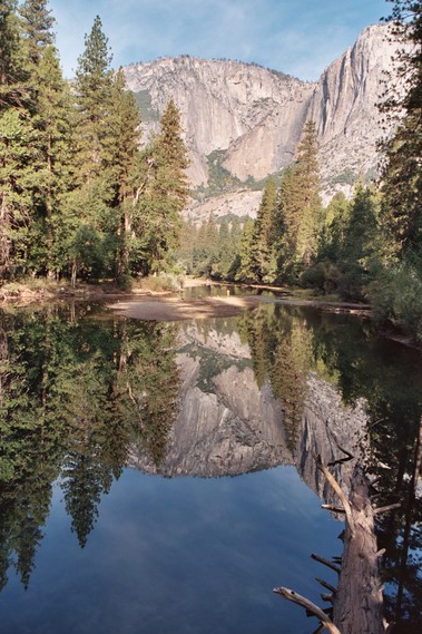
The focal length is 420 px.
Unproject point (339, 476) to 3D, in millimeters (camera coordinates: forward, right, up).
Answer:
(6244, 1890, -2351)

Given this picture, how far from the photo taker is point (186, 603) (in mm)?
3579

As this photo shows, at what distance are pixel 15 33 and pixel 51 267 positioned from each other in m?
14.4

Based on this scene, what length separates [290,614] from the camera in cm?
355

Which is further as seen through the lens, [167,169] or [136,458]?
[167,169]

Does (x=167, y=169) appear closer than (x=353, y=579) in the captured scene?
No

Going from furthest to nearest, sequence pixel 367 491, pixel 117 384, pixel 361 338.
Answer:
pixel 361 338 → pixel 117 384 → pixel 367 491

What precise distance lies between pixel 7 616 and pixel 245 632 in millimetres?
1868

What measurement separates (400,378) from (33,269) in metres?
27.8

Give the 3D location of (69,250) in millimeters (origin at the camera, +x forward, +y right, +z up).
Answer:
(29778, -10059, 4753)

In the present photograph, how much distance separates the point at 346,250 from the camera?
1631 inches

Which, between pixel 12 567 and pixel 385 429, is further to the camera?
pixel 385 429

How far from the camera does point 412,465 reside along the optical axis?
21.4ft

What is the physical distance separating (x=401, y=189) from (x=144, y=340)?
13.8m

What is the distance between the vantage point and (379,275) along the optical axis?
26280 millimetres

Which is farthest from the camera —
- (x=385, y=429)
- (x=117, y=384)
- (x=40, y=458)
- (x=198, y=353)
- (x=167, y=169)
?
(x=167, y=169)

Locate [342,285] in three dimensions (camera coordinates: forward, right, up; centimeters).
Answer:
(3977, 1242, 295)

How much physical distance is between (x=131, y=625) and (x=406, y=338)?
60.9ft

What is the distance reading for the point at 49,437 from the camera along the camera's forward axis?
21.9 feet

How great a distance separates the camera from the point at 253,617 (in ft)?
11.5

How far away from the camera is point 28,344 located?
42.4ft

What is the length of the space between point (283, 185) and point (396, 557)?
69.6 metres

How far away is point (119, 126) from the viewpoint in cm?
3866
